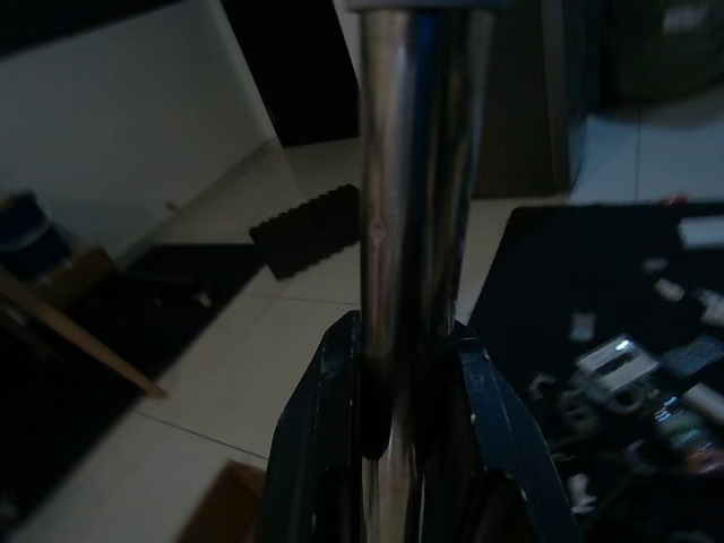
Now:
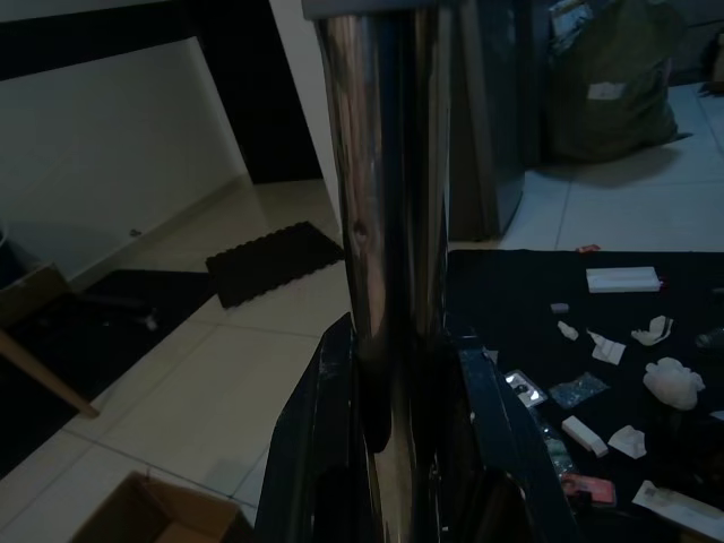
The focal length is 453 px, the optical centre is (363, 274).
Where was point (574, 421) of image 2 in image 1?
[703, 388]
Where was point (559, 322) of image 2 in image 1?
[659, 281]
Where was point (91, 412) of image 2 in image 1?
[157, 392]
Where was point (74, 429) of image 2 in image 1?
[145, 412]
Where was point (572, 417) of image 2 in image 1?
[701, 384]
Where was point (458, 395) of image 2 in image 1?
on the gripper
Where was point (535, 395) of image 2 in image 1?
[648, 361]
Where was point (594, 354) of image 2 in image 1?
[704, 318]
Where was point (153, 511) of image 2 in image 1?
[250, 498]
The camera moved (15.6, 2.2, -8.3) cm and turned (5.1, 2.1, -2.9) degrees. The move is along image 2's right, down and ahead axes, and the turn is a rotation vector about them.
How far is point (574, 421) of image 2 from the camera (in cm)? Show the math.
Same point in image 1: (703, 388)
Lens distortion: small
Corrected for the turn = (703, 388) rotated by (-5.1, -2.1, 2.9) degrees = (680, 445)
Disparity in x = 680 - 574 = 106 px
Pixels from centre = 680 - 363 = 317 px
Depth = (focal length * move right - pixels from centre * move ahead) / disparity = (453 * 15.6 - 317 * (-8.3)) / 106 = (7066.8 - (-2631.1)) / 106 = 9697.9 / 106 = 91.5 cm
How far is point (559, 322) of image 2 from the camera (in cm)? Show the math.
Same point in image 1: (659, 281)
Lens distortion: small
Corrected for the turn = (659, 281) rotated by (-5.1, -2.1, 2.9) degrees = (636, 335)
Disparity in x = 636 - 559 = 77 px
Pixels from centre = 636 - 363 = 273 px
Depth = (focal length * move right - pixels from centre * move ahead) / disparity = (453 * 15.6 - 273 * (-8.3)) / 77 = (7066.8 - (-2265.9)) / 77 = 9332.7 / 77 = 121.2 cm
